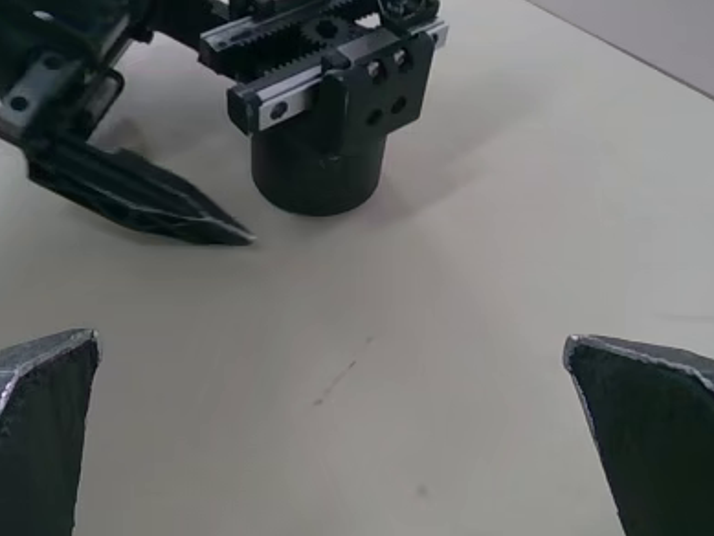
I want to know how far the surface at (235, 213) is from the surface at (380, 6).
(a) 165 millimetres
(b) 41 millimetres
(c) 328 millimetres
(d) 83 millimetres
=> d
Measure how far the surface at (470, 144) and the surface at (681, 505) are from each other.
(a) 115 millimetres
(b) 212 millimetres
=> b
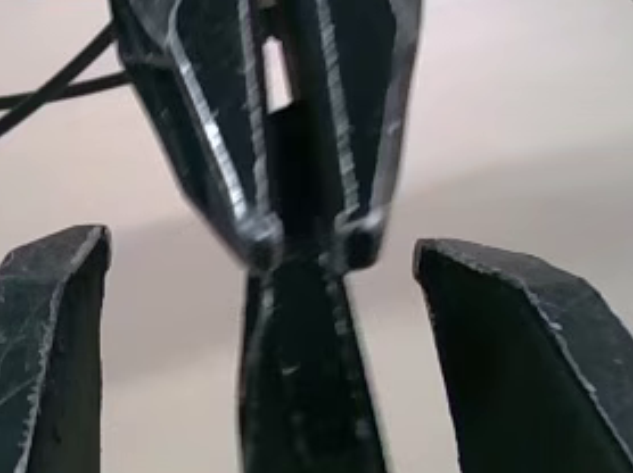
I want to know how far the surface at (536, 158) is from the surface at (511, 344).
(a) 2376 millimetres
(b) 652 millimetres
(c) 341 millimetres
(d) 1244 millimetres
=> c
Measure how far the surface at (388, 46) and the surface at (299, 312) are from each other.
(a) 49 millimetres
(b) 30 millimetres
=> b
